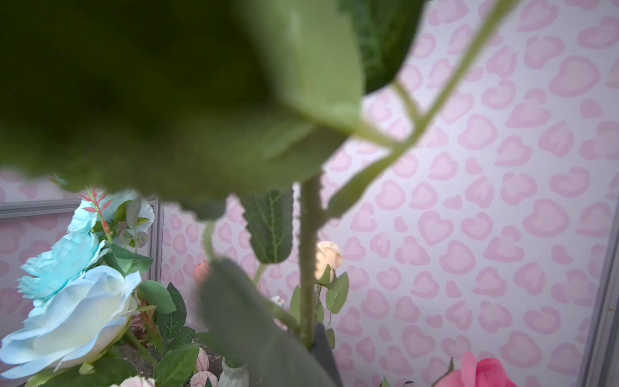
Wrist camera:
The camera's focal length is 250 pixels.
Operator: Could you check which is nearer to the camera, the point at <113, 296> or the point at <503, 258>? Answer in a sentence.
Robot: In the comparison between the point at <113, 296> and the point at <503, 258>, the closer to the camera is the point at <113, 296>.
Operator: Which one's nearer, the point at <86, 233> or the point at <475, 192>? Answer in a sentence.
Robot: Checking the point at <86, 233> against the point at <475, 192>, the one with less depth is the point at <86, 233>.
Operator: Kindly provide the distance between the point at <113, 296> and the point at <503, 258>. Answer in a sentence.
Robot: The direct distance between the point at <113, 296> and the point at <503, 258> works out to 672 millimeters.
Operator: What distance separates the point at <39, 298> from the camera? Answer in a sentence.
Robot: In this image, the depth of the point at <39, 298> is roughly 201 millimeters.
